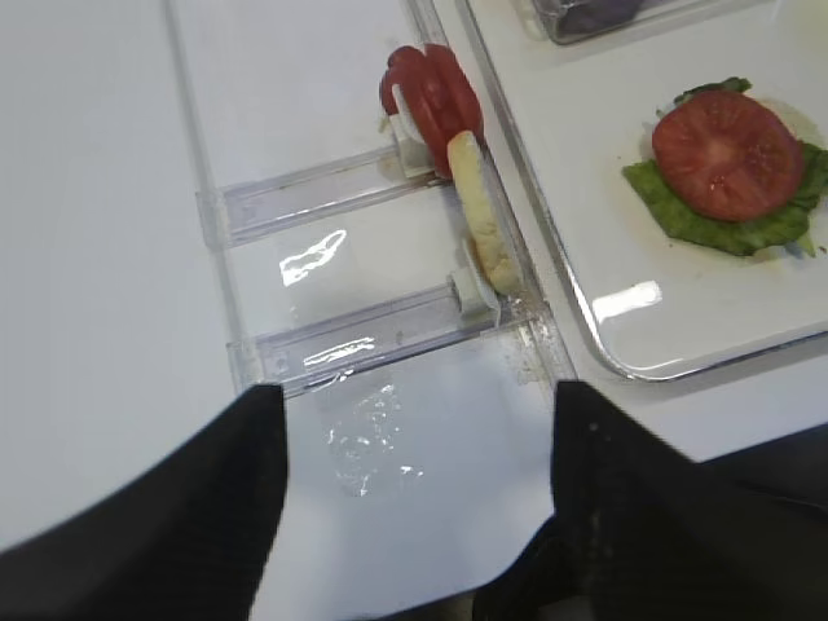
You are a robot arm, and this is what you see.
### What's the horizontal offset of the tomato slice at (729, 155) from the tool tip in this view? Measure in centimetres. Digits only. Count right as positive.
17.4

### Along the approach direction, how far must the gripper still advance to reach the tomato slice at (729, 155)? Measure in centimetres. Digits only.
24.7

